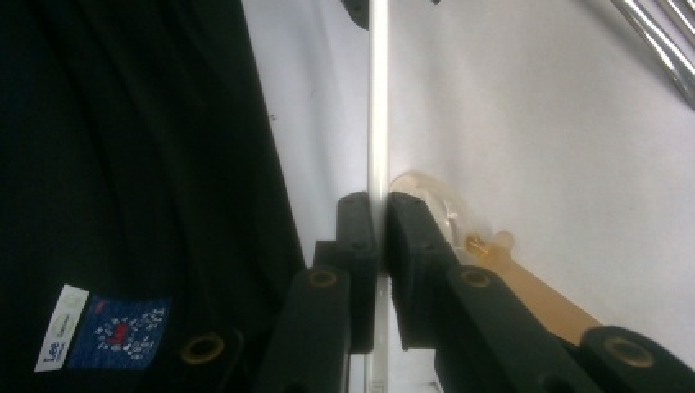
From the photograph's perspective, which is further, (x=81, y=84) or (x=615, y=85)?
(x=81, y=84)

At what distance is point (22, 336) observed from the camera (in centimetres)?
18.3

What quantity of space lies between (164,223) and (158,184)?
2.4cm

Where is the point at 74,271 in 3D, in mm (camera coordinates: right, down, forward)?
(-145, 40, 188)

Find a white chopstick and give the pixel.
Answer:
[377, 105]

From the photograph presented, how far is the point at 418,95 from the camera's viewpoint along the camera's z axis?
0.165 m

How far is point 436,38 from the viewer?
16.4 cm

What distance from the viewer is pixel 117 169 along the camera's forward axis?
7.96 inches

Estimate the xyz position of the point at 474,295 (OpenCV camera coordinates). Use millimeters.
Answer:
(22, 17, 61)

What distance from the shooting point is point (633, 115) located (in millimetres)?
163

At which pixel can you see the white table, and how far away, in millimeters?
[531, 123], 164 millimeters

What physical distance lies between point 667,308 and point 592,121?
0.309 feet

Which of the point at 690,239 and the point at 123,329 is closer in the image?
the point at 690,239

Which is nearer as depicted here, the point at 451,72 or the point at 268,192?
the point at 451,72

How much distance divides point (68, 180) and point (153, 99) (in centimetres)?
6.6

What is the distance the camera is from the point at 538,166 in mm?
165

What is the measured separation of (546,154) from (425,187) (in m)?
0.058

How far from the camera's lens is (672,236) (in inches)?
6.47

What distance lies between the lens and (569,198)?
165 millimetres
